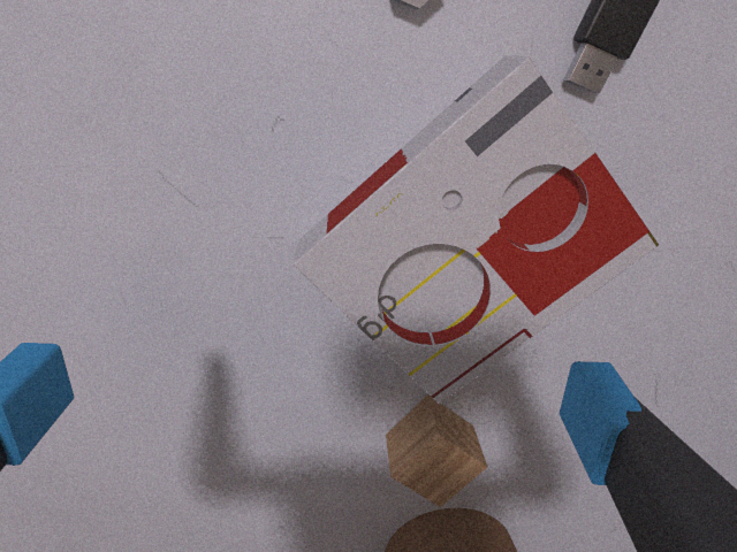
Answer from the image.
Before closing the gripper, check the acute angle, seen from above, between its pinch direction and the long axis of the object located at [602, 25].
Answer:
About 71 deg
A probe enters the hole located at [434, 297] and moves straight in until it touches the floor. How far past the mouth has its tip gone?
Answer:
About 1.0 centimeters
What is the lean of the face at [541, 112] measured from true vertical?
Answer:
About 90 deg
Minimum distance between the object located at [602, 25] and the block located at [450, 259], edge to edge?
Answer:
About 1.0 centimeters
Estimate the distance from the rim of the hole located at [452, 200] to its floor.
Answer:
About 0.3 centimeters
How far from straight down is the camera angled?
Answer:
About 24 deg
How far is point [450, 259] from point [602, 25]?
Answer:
About 8.6 centimeters
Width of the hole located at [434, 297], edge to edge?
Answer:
About 3.9 centimeters
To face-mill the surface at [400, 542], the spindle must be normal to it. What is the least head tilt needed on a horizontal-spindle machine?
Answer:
About 5 deg
